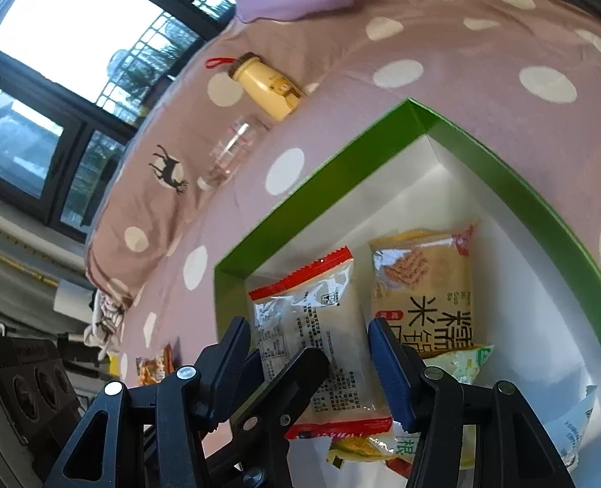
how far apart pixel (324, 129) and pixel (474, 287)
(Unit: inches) ~10 in.
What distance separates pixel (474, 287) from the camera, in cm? ~14 cm.
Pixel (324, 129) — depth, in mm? ~311 mm.
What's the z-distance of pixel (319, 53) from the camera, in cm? ~37 cm.
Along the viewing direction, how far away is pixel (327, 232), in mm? ~213 mm.
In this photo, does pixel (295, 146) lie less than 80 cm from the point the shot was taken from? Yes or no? Yes.
